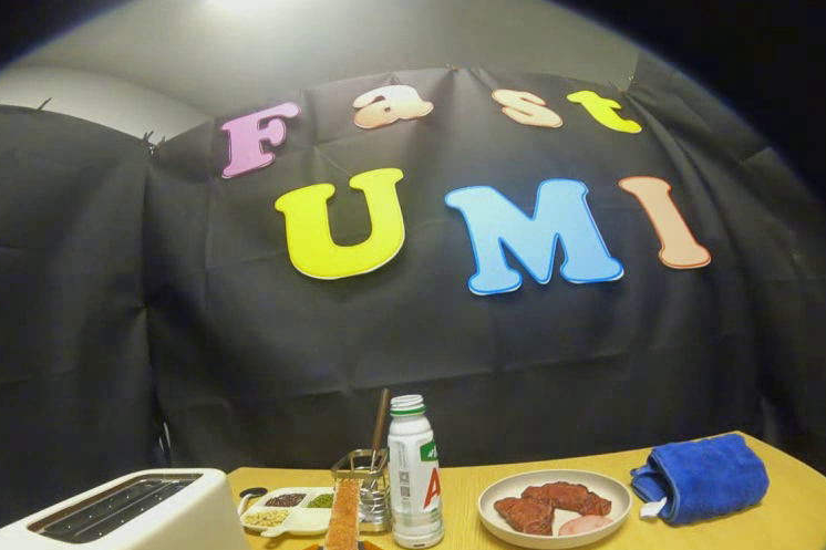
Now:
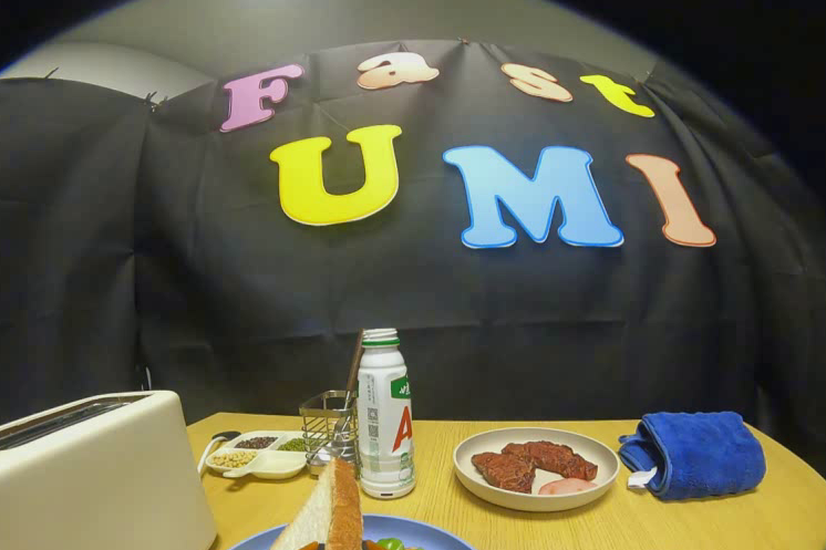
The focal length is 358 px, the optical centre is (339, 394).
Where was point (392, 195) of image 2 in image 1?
[399, 244]
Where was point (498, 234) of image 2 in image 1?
[504, 278]
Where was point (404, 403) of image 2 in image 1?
[432, 465]
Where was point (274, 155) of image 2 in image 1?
[279, 204]
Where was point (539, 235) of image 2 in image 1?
[543, 276]
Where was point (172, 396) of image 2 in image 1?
[221, 477]
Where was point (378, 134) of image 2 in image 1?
[380, 179]
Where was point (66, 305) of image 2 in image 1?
[82, 361]
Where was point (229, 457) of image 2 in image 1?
[263, 516]
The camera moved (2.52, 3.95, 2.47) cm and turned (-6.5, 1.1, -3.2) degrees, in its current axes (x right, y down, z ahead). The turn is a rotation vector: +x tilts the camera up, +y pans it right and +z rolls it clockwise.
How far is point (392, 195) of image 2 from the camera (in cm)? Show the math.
Match in image 1: (399, 244)
Lens distortion: too large to triangulate
Estimated depth ≈ 61.3 cm
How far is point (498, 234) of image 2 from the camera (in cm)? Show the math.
Match in image 1: (504, 278)
Lens distortion: too large to triangulate
Estimated depth ≈ 57.0 cm
